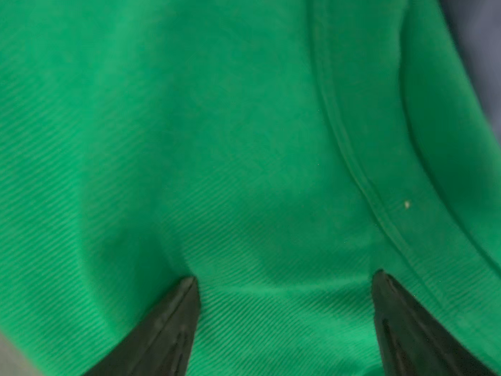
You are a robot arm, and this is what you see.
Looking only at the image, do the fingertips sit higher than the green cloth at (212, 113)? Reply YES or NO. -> NO.
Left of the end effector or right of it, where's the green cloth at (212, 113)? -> The side of the gripper that the green cloth at (212, 113) is on is the left.
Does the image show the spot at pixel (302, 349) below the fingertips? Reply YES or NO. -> YES.
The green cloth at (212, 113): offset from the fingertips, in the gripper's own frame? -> The hand-frame displacement from the fingertips to the green cloth at (212, 113) is 2.1 centimeters left, 6.4 centimeters up and 1.4 centimeters forward.
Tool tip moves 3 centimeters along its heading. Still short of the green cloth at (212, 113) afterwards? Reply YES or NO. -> NO
